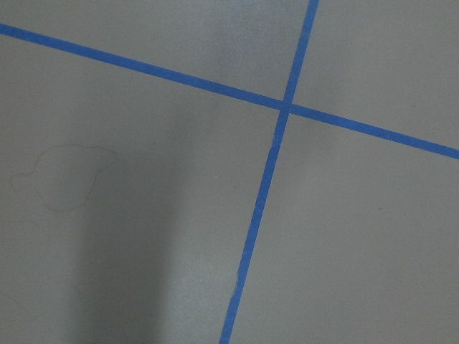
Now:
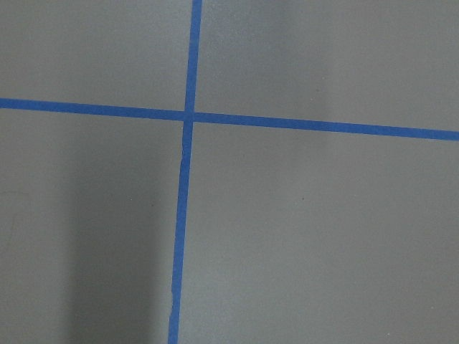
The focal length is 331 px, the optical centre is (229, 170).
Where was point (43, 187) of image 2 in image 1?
[132, 149]
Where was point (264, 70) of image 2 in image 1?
[367, 75]
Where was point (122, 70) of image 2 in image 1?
[230, 49]
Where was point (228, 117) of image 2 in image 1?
[324, 114]
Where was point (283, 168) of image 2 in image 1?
[367, 175]
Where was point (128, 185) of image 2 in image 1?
[215, 163]
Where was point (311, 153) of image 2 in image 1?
[396, 165]
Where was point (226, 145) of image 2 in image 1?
[316, 142]
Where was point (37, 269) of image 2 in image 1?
[111, 229]
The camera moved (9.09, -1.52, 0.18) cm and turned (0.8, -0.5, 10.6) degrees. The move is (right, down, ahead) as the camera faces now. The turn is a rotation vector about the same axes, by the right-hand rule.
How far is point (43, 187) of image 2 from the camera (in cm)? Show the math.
Same point in image 1: (132, 149)
Lens distortion: small
Without the rotation = (132, 149) rotated by (-0.8, 0.5, -10.6) degrees = (133, 172)
Parallax in x = 133 − 43 = 90 px
Pixels from centre = 133 − 229 = -96 px
Depth = (focal length × move right − pixels from centre × move ahead) ÷ parallax = (331 × 9.09 − (-96) × 0.18) ÷ 90 = (3008.79 − (-17.28)) ÷ 90 = 3026.07 ÷ 90 = 33.6 cm
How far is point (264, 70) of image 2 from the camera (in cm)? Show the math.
Same point in image 1: (367, 75)
Lens distortion: small
Without the rotation = (367, 75) rotated by (-0.8, 0.5, -10.6) degrees = (350, 56)
Parallax in x = 350 − 264 = 86 px
Pixels from centre = 350 − 229 = 121 px
Depth = (focal length × move right − pixels from centre × move ahead) ÷ parallax = (331 × 9.09 − 121 × 0.18) ÷ 86 = (3008.79 − 21.78) ÷ 86 = 2987.01 ÷ 86 = 34.7 cm
